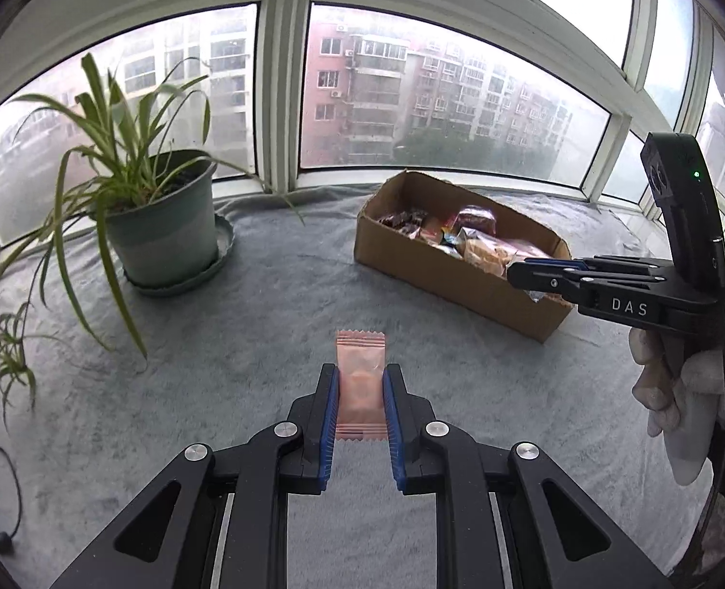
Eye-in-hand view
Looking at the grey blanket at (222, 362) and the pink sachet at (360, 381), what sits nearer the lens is the pink sachet.
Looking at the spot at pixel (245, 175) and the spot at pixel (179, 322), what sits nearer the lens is the spot at pixel (179, 322).
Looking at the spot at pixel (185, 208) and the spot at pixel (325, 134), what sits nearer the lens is the spot at pixel (185, 208).
